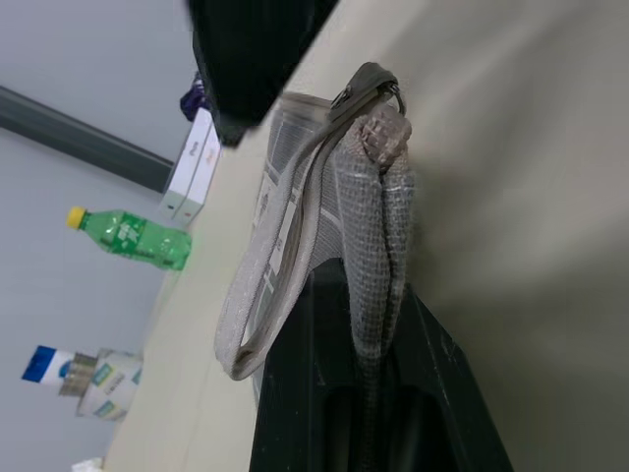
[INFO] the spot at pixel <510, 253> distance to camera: 4.0 inches
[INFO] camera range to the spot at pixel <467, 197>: 4.9 inches
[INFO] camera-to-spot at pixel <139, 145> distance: 36.8 inches
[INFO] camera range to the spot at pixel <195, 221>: 23.2 inches
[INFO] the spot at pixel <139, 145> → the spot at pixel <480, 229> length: 38.2 inches
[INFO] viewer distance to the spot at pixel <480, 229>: 4.5 inches
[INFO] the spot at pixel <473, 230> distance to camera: 4.6 inches
